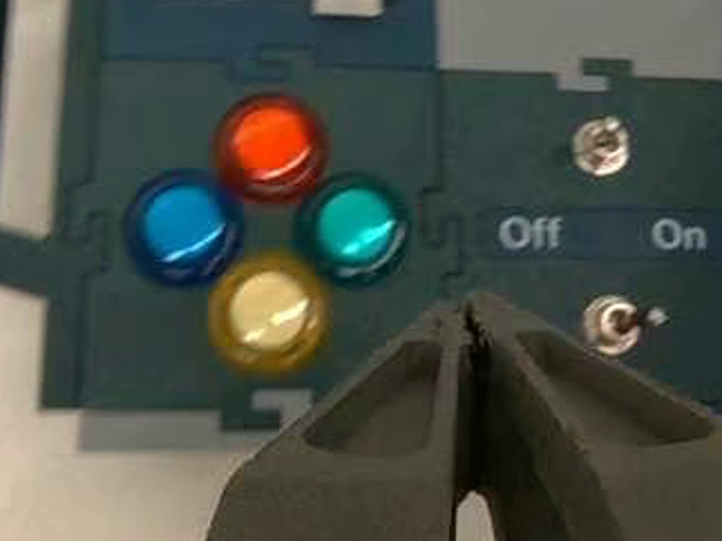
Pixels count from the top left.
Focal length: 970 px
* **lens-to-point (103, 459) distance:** 34.4cm
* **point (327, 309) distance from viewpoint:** 27.3cm
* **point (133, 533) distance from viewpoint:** 34.2cm
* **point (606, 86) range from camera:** 29.1cm
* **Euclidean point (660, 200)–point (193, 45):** 14.6cm
